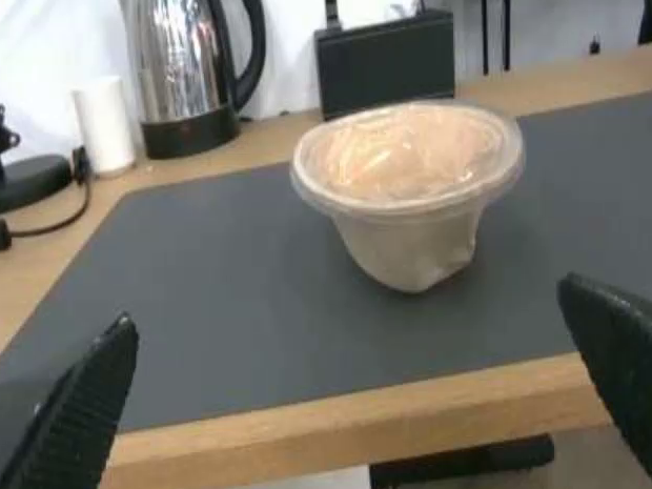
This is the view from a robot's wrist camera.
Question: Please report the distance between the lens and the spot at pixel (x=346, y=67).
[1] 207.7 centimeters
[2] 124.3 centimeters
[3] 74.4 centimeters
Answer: 3

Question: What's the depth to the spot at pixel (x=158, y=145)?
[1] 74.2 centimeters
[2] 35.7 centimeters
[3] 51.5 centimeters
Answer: 1

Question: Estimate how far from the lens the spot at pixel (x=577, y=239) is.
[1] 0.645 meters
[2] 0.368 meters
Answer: 2

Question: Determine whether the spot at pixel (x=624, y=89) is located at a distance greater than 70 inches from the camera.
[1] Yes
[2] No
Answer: 2

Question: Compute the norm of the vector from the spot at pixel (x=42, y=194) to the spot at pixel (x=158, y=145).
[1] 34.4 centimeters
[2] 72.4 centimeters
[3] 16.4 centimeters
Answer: 3

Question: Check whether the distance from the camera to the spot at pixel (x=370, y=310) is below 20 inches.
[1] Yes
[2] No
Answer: 1

